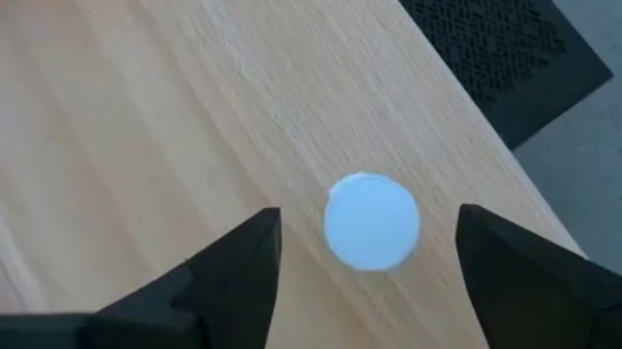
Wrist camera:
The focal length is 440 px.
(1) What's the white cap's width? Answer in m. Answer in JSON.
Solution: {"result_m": 0.026}
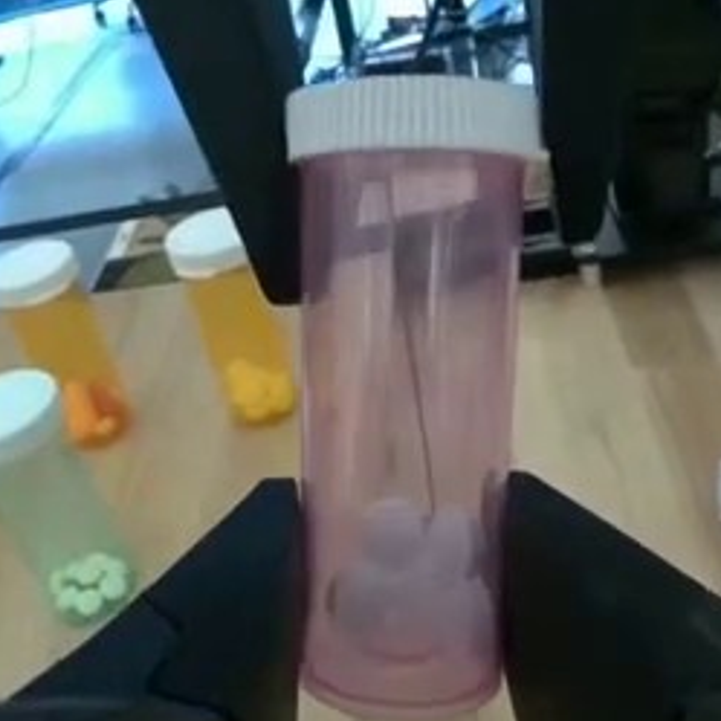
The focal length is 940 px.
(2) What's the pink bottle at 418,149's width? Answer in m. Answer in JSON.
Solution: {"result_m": 0.020}
